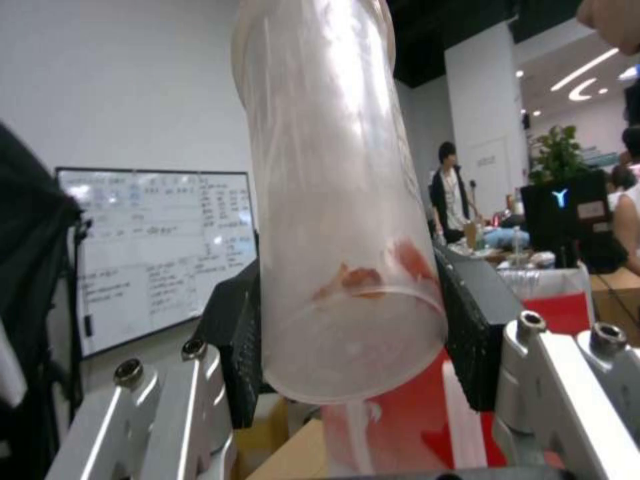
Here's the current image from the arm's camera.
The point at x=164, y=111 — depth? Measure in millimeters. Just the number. 2507
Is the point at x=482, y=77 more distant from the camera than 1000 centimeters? No
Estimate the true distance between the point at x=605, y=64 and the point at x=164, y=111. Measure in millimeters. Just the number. 6005
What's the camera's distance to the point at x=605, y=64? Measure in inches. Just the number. 186.8
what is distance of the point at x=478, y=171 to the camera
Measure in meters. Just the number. 5.268
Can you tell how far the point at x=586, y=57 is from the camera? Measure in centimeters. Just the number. 482.1
